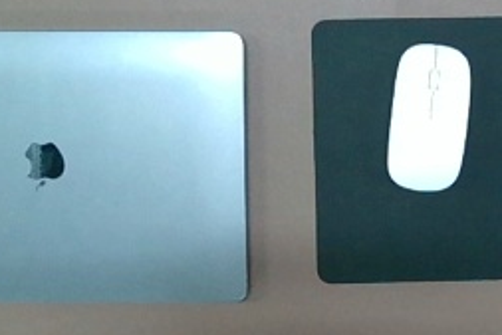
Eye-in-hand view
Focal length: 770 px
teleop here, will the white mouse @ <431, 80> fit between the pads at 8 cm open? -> Yes.
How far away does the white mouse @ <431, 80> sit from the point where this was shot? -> I'd estimate 59.6 cm.
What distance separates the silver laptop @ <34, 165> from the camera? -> Maybe 58.9 cm.
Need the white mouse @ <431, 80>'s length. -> I'd guess 11.4 cm.
